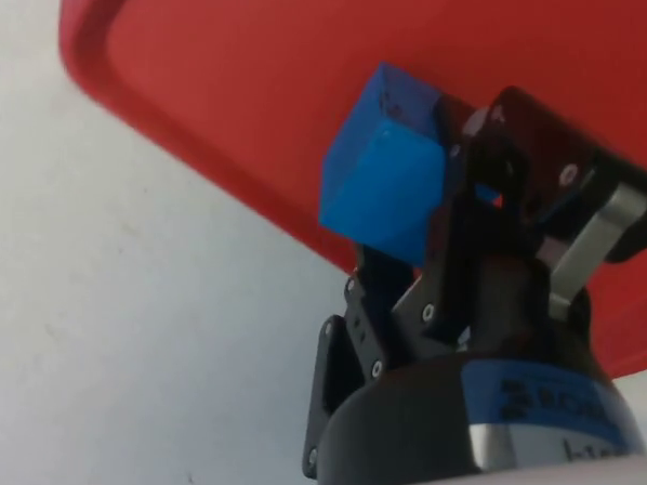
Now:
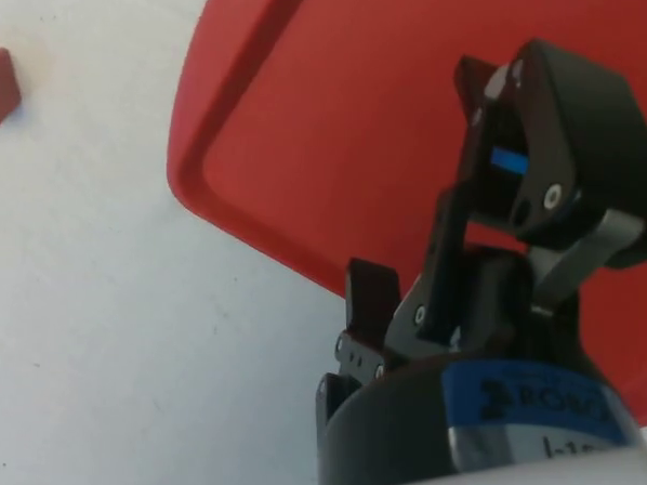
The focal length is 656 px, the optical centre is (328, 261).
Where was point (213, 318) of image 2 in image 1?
[122, 237]
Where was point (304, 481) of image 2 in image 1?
[225, 424]
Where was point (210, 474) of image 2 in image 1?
[119, 413]
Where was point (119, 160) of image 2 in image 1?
[1, 26]
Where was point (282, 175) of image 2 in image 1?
[208, 63]
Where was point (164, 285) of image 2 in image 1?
[62, 191]
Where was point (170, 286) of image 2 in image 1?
[69, 193]
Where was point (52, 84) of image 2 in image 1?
out of view
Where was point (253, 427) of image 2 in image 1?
[169, 363]
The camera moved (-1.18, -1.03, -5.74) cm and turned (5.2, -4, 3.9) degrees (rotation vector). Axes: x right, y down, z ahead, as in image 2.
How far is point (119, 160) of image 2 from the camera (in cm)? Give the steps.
Same point in image 1: (1, 26)
Lens distortion: small
Without the rotation = (1, 26) rotated by (-5.2, 4, -3.9) degrees = (52, 117)
Parallax in x = 52 - 119 = -67 px
Pixels from centre = 52 - 328 = -276 px
Depth = (focal length * move right - pixels from centre * move ahead) / parallax = (656 * (-1.18) - (-276) * (-5.74)) / (-67) = (-774.08 - 1584.24) / (-67) = -2358.32 / (-67) = 35.2 cm
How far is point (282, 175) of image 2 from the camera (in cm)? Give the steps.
Same point in image 1: (208, 63)
Lens distortion: small
Without the rotation = (208, 63) rotated by (-5.2, 4, -3.9) degrees = (246, 135)
Parallax in y = 135 - 175 = -40 px
Pixels from centre = 135 - 261 = -126 px
Depth = (focal length * move down - pixels from centre * move ahead) / parallax = (656 * (-1.03) - (-126) * (-5.74)) / (-40) = (-675.68 - 723.24) / (-40) = -1398.92 / (-40) = 35.0 cm
